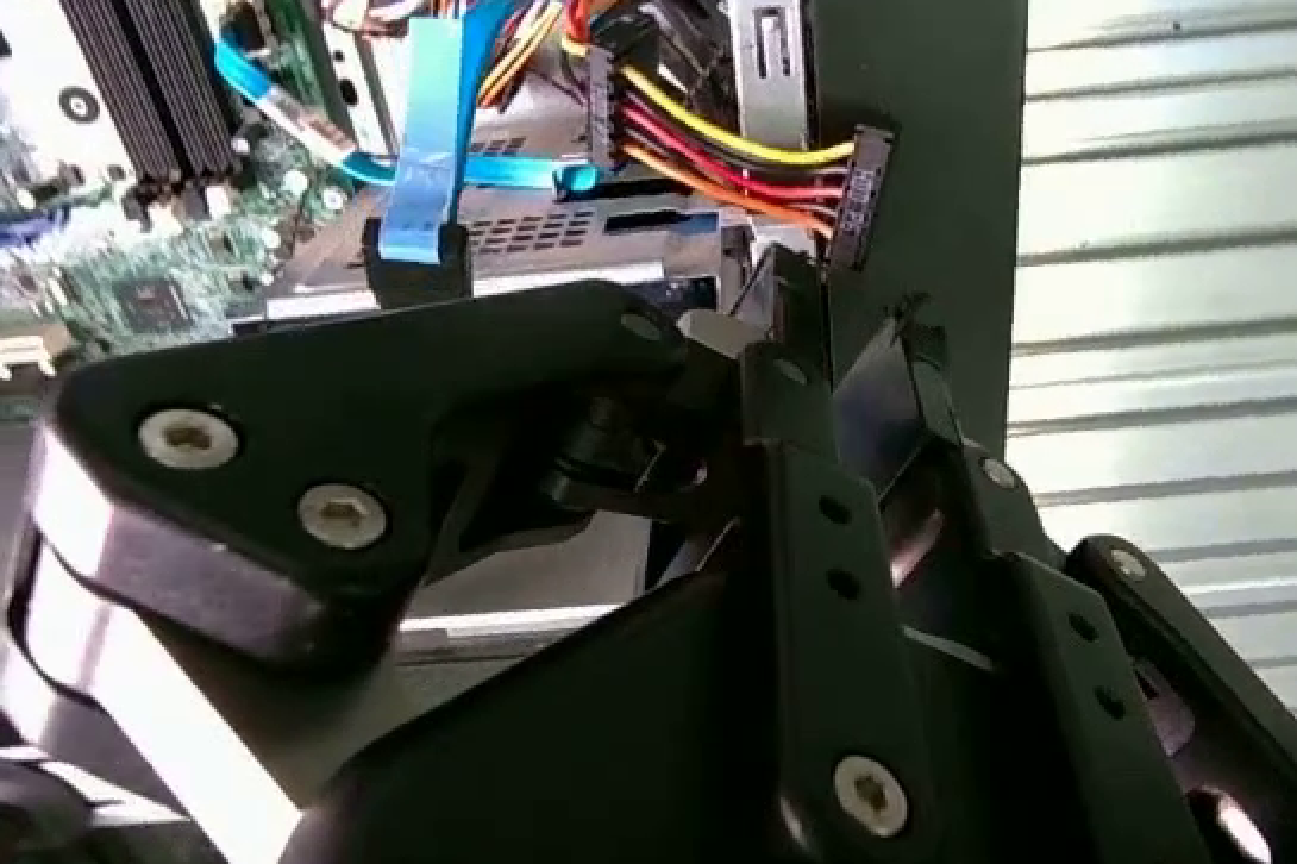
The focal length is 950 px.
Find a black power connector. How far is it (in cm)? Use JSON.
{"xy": [862, 182], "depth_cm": 15.4}
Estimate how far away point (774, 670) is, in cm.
7.2
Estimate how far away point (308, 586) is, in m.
0.064
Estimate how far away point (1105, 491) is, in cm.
42.4
